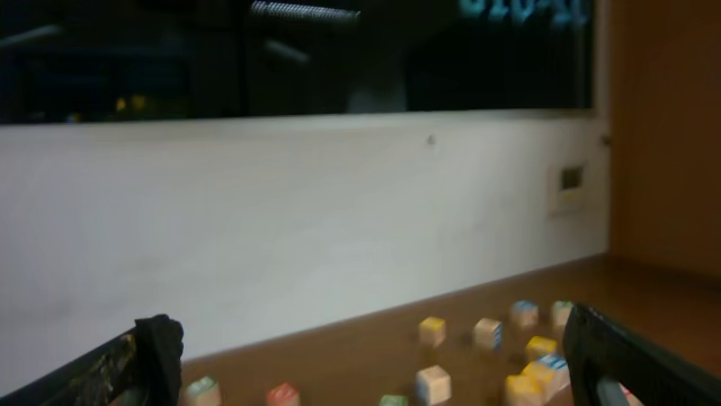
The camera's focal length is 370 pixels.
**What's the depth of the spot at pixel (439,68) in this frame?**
76.1cm

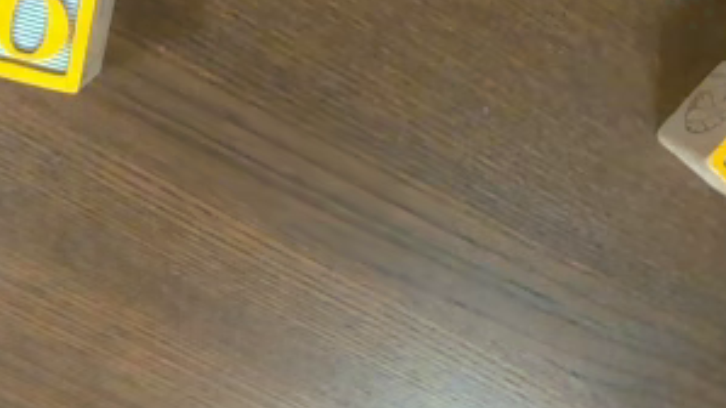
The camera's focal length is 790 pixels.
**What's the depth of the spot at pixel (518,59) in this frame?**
23.6cm

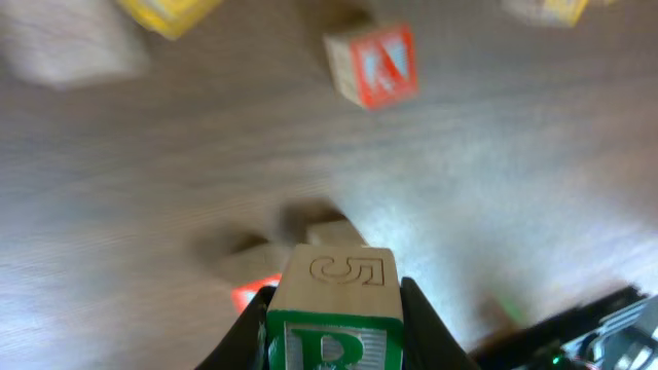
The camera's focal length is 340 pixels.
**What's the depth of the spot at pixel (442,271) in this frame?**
29.5cm

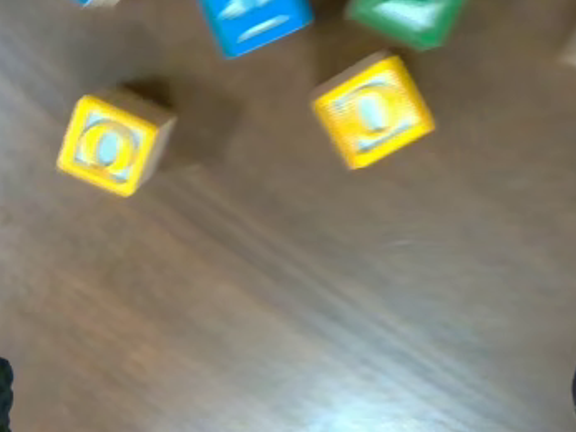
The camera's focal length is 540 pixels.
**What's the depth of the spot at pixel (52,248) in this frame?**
24.9cm

